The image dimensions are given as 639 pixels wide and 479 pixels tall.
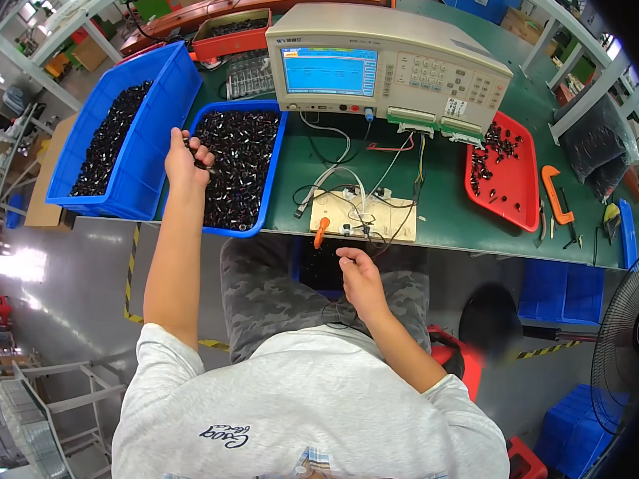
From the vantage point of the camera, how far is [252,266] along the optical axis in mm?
663

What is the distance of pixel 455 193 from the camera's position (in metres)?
0.481

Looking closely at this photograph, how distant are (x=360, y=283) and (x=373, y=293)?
29 mm

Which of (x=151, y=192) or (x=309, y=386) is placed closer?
(x=309, y=386)

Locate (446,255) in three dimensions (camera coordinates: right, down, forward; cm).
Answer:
(64.6, 7.9, 114.6)

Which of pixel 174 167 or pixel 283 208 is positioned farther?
pixel 283 208

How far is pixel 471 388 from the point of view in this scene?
0.580m

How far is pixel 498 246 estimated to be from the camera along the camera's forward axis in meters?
0.450

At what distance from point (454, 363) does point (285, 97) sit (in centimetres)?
81.2

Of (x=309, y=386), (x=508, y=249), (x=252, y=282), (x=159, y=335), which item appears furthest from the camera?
(x=252, y=282)

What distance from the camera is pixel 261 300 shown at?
0.598 metres

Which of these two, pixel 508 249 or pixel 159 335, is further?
pixel 508 249

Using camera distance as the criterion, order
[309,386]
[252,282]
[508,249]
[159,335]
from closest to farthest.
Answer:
[159,335]
[309,386]
[508,249]
[252,282]

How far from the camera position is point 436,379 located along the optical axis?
0.375 m

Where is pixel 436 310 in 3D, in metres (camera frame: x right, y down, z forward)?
(0.608, 0.357, 1.139)

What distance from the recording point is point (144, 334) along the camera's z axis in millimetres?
284

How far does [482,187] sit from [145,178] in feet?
2.471

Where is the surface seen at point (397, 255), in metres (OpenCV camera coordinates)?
(0.202, 0.041, 0.624)

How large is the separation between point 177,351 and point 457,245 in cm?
53.4

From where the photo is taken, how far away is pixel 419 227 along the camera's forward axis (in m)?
0.466

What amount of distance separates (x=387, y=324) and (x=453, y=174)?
1.179 feet

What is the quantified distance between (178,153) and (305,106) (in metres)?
0.248

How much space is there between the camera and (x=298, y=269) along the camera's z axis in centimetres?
114.3
